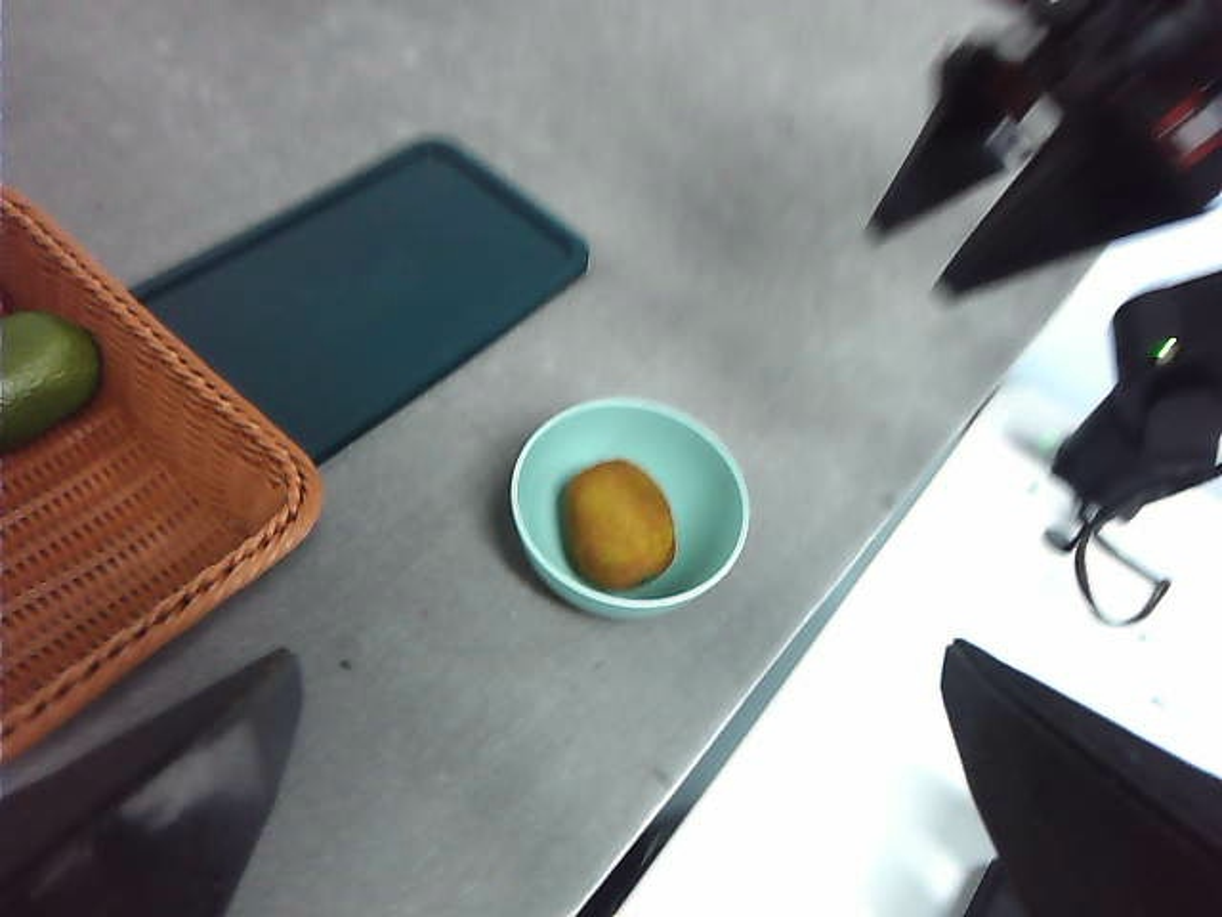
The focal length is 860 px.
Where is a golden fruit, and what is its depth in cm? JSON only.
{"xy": [617, 520], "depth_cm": 44.2}
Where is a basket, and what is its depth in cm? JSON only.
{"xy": [134, 516], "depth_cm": 42.3}
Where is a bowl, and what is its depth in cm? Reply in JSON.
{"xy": [711, 470], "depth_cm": 46.7}
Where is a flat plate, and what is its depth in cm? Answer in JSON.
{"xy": [363, 287], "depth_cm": 54.5}
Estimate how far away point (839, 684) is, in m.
0.458
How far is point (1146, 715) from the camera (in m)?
0.473
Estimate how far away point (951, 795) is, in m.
0.434
